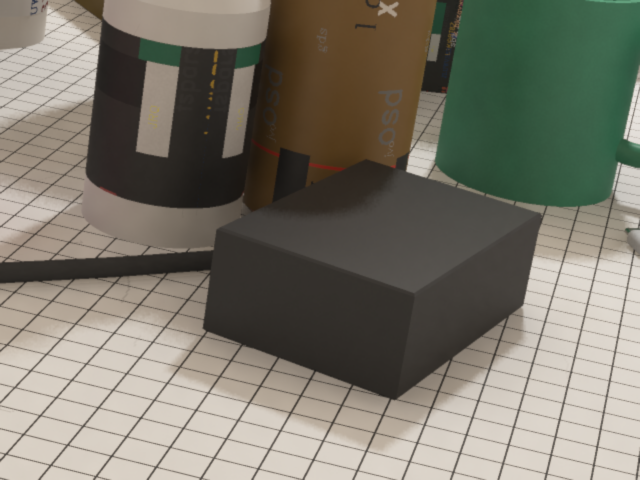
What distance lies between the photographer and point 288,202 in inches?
23.31

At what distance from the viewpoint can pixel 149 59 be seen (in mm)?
612

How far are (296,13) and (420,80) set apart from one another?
5.5cm

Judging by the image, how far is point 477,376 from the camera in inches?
22.56

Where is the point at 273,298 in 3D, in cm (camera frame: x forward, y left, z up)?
(55.8, 1.4, -1.8)

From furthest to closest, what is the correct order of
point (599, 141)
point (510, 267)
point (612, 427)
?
point (599, 141) > point (510, 267) > point (612, 427)

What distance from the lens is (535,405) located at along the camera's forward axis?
0.559 meters

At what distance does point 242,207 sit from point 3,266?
12.7 cm

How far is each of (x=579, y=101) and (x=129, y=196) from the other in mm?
198

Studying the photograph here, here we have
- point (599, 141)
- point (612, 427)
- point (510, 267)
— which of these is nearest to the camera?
point (612, 427)

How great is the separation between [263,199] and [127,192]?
2.19 inches

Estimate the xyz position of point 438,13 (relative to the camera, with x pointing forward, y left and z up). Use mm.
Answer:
(858, -56, 107)

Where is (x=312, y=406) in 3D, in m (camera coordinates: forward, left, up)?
(0.535, 0.002, -0.049)

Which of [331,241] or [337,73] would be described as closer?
[331,241]

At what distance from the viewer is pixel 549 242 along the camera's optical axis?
70.0 cm

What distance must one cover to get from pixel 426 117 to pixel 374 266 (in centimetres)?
29.1

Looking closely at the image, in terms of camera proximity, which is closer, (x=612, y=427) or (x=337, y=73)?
(x=612, y=427)

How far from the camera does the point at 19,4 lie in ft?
2.720

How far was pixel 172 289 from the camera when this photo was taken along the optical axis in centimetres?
60.1

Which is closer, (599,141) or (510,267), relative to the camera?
(510,267)

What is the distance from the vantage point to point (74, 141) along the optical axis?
0.726 metres

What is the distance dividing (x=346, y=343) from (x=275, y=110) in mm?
128

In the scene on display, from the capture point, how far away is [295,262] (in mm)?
551
